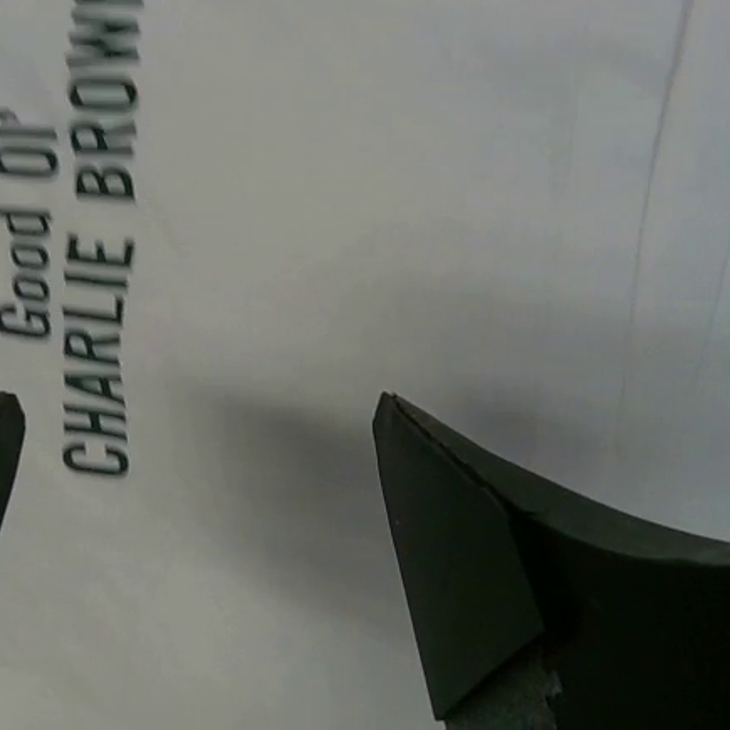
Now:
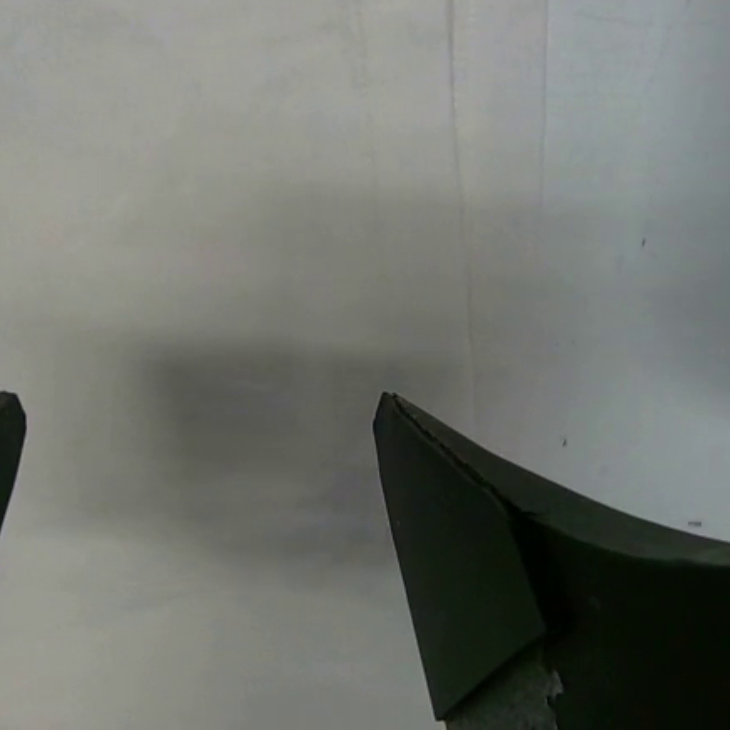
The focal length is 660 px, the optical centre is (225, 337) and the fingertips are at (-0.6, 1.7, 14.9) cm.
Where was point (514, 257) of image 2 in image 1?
[675, 369]
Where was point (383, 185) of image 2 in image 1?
[557, 296]
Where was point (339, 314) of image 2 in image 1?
[495, 403]
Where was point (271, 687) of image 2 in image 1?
out of view
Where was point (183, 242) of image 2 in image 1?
[362, 327]
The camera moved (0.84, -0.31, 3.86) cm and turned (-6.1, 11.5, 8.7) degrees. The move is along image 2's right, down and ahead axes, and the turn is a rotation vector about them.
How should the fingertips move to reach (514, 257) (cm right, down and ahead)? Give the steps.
In image 1: (675, 369)
Lens distortion: too large to triangulate
Depth ≈ 19.9 cm
Right of the camera = (x - centre x) × depth / focal length = (514 - 225) × 19.9 / 660 = 8.7 cm
Down from the camera = (y - centre y) × depth / focal length = (257 - 337) × 19.9 / 660 = -2.4 cm
From the fingertips = (right, down, depth) - fingertips = (8.7, -2.4, 19.9) - (-0.6, 1.7, 14.9) = (9.3, -4.1, 5.0) cm
Between the fingers? no
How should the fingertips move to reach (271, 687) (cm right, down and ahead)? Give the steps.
In image 1: out of view, so can't triangulate
Depth ≈ 24.8 cm
Right of the camera ≈ 1.7 cm
Down from the camera ≈ 13.3 cm
From the fingertips = (right, down, depth) - fingertips = (1.7, 13.3, 24.8) - (-0.6, 1.7, 14.9) = (2.3, 11.6, 9.9) cm
Between the fingers? no
